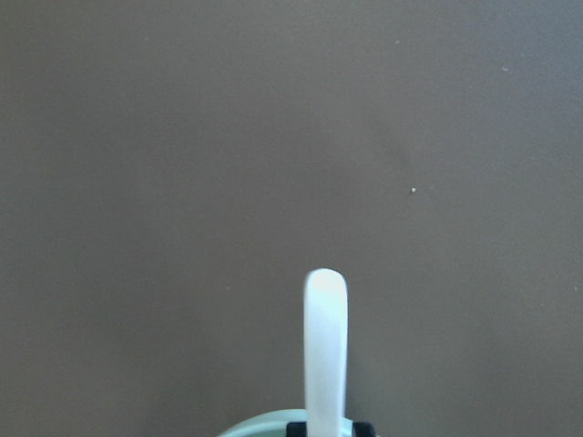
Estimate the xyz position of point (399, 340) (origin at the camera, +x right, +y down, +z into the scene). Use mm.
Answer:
(56, 65, 222)

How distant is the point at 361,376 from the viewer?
0.22 meters

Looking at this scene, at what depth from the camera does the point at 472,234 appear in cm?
21.7

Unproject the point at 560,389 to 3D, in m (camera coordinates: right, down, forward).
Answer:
(0.135, 0.087, 0.211)

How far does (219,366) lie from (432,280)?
0.12 metres

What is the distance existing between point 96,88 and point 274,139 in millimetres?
110

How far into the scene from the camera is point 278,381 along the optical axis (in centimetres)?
23.0

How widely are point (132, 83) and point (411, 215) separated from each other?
17.3 centimetres

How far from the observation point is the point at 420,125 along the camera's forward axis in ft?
0.72

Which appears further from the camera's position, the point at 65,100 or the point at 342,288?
the point at 65,100

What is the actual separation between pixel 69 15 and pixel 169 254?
0.504 ft

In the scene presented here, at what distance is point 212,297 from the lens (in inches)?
9.24

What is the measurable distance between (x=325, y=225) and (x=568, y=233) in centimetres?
12.2

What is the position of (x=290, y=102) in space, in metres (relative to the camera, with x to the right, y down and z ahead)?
(-0.001, -0.063, 0.230)

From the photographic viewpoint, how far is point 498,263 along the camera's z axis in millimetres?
215

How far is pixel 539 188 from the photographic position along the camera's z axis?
0.21 metres

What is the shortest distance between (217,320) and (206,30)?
0.16 metres

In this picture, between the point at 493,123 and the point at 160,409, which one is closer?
the point at 493,123

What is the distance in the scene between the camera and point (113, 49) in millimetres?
243

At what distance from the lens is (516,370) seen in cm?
21.4
